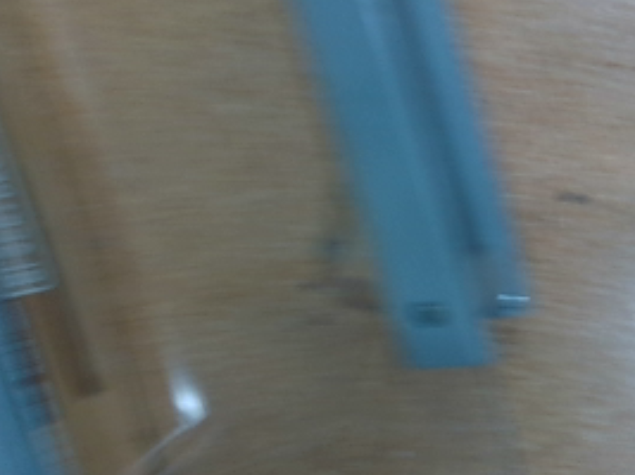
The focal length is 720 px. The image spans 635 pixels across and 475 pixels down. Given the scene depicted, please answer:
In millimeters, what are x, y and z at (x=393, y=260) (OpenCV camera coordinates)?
(19, 6, 178)

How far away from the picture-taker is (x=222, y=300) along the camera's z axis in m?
0.277

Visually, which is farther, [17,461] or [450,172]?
[17,461]

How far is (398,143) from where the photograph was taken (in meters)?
0.170

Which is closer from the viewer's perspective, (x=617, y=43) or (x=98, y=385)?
(x=617, y=43)

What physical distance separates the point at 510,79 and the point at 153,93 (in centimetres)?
12.7

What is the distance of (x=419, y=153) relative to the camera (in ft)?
0.559

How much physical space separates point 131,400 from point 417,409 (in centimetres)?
12.3

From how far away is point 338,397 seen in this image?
0.266 meters

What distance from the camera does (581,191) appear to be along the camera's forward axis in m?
0.213

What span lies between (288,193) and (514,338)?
0.090 metres

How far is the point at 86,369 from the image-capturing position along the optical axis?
28.7 centimetres

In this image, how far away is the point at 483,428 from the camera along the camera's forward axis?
0.806ft

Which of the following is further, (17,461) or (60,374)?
(60,374)

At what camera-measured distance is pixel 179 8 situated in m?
0.250

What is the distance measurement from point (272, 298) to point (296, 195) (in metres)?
0.041

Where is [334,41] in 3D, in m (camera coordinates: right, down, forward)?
(0.004, -0.046, 0.170)
